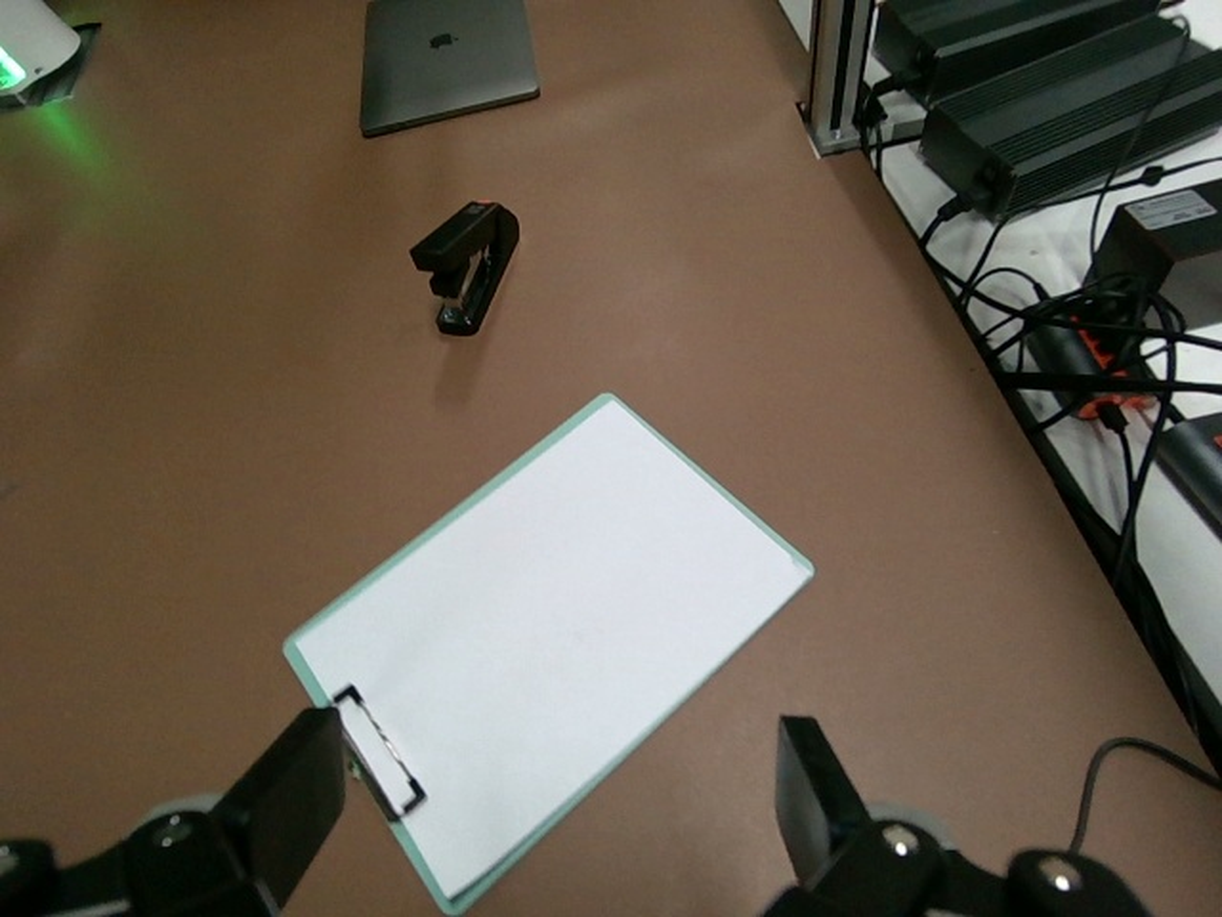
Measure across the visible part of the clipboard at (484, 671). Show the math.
Real size: about 30.5 cm
Opposite edges: (369, 782), (697, 468)
Size in pixels = sqrt((697 - 369)^2 + (782 - 468)^2) = 454 px
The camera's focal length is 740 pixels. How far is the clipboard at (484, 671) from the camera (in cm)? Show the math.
Distance = focal length * real size / size in pixels = 740 * 30.5 / 454 = 49.7 cm
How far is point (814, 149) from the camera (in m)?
0.733
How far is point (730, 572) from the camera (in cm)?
50.5
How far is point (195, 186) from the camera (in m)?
0.851
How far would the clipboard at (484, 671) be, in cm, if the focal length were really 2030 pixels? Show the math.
Distance = focal length * real size / size in pixels = 2030 * 30.5 / 454 = 136.4 cm
